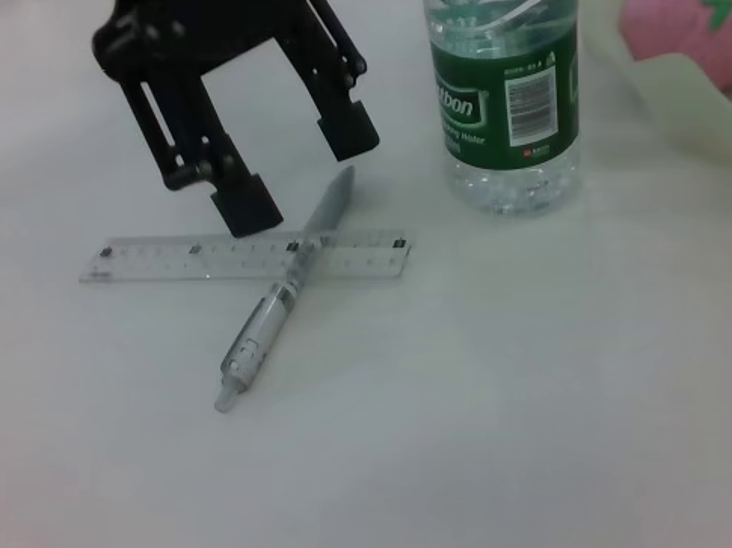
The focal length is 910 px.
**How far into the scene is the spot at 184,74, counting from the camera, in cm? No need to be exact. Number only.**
33

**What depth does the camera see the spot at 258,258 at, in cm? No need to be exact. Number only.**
42

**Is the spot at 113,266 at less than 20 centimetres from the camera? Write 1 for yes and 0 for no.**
0

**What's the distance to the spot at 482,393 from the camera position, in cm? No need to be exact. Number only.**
34

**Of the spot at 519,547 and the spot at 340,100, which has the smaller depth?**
spot at 519,547

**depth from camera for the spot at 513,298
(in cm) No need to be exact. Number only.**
37

